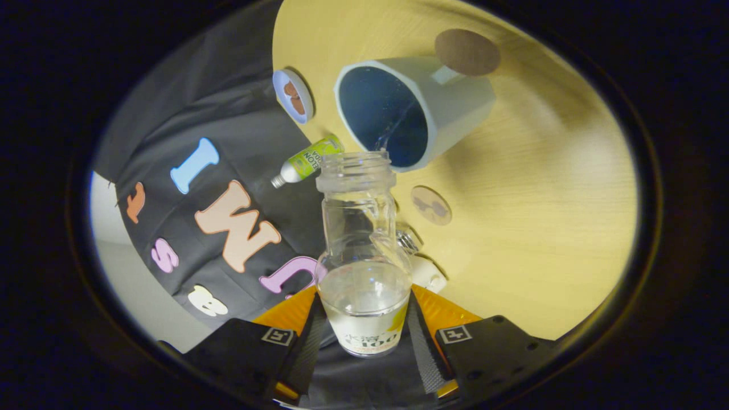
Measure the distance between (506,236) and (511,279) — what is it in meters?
0.15

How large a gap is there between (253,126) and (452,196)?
816 mm

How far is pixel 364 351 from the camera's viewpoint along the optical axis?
10.7cm

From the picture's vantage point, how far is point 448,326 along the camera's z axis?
7.7cm

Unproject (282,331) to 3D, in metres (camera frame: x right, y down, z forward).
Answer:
(-0.044, 0.068, 0.067)

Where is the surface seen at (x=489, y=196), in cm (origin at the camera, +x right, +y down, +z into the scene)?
(15.7, -2.5, 21.0)

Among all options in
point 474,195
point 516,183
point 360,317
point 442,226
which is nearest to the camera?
point 360,317

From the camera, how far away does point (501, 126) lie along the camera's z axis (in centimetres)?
12.9

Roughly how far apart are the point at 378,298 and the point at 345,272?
25 millimetres

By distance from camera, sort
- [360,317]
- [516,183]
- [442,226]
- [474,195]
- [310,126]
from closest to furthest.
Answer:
[360,317], [516,183], [474,195], [442,226], [310,126]

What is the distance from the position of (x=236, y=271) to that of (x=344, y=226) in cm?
87.7

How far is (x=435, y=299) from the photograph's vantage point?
0.11 metres

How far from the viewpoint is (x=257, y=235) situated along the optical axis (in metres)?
0.68

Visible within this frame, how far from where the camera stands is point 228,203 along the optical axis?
617 millimetres

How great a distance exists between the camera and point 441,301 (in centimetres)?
10.5

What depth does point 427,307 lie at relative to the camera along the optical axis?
0.330ft

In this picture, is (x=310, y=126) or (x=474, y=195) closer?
(x=474, y=195)

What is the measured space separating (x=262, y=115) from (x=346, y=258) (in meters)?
0.86

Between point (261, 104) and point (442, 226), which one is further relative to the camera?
point (261, 104)

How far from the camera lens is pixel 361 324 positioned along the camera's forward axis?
0.10 m

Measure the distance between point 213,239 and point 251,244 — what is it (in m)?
0.20

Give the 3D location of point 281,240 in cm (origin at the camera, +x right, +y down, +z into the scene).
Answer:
(-37.7, 13.3, 71.7)
